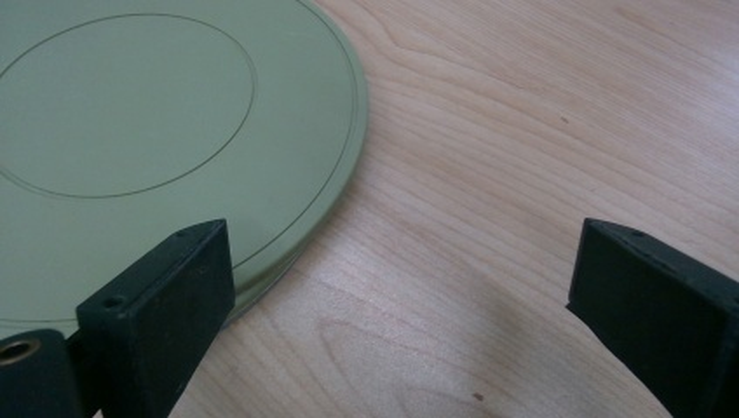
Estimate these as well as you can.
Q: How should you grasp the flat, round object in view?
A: Grip it by the rim and keep it level
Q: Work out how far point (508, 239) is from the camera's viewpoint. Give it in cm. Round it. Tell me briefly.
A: It's about 13 cm away.
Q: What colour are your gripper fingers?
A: Black
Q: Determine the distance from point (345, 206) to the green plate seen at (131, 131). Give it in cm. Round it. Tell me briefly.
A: Approximately 7 cm.
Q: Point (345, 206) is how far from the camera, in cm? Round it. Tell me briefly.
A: Around 13 cm.
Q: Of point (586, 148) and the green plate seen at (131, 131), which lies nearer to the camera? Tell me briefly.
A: The green plate seen at (131, 131) is nearer the lens.
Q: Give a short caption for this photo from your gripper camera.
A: Round plate-like object on a wood-grain surface
